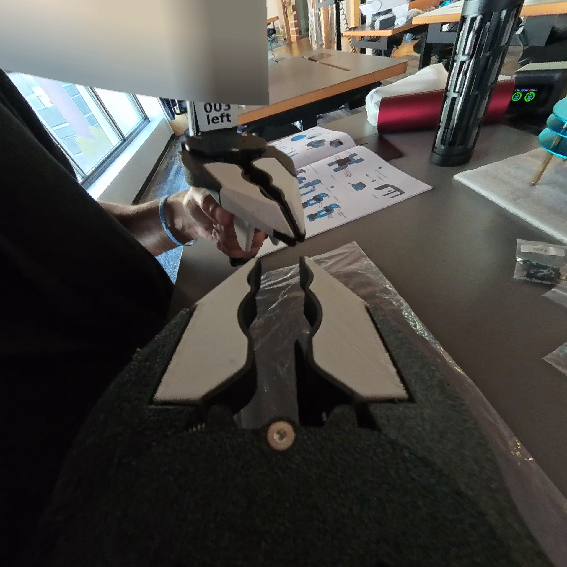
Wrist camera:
I want to know how far the spot at pixel 257,152 is from the camera. Report lengths in cm. A rough figure will do.
Answer: 21 cm.
Please compare the spot at pixel 563,418 and the spot at pixel 441,205 and say which is nearer to the camera.
Answer: The spot at pixel 563,418.
How long would a straight line from the spot at pixel 441,205 to the spot at pixel 100,110 be? Report lengths in cm. A rough figure will do.
Answer: 405 cm.
Quick one: depth of the spot at pixel 142,230? Report lengths in cm. A rough figure will do.
Answer: 32 cm.
